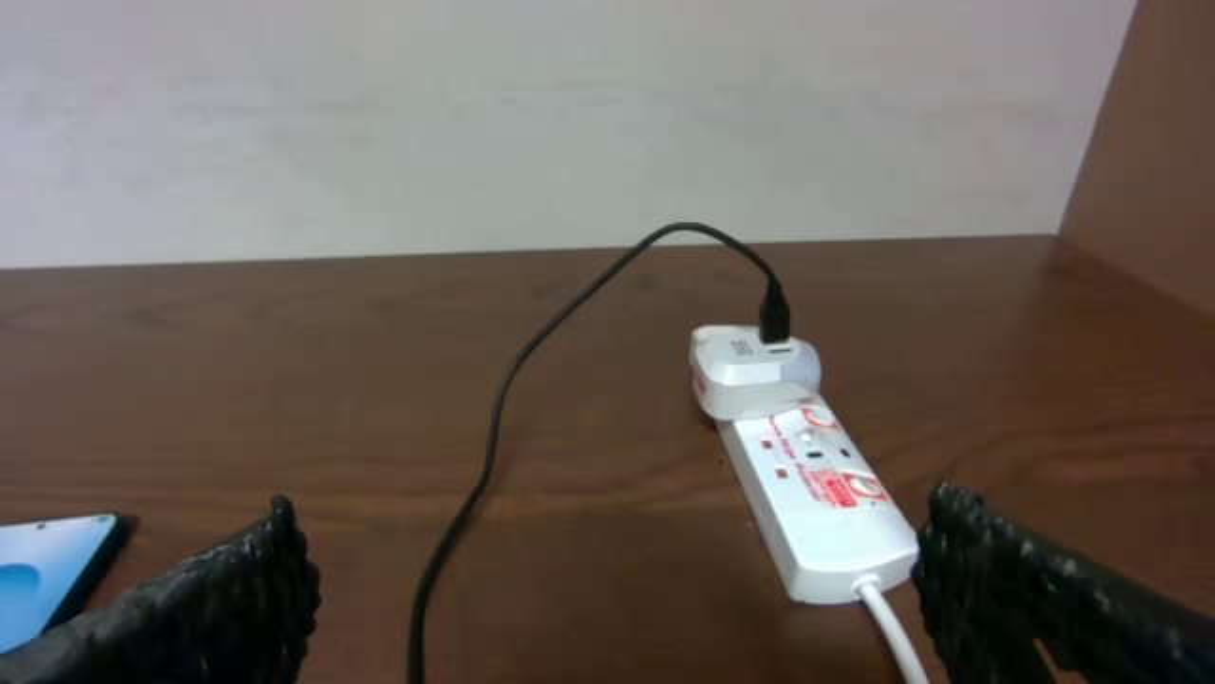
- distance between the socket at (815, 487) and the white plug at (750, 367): 70 mm
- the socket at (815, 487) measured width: 67 mm
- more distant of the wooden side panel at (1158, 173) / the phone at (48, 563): The wooden side panel
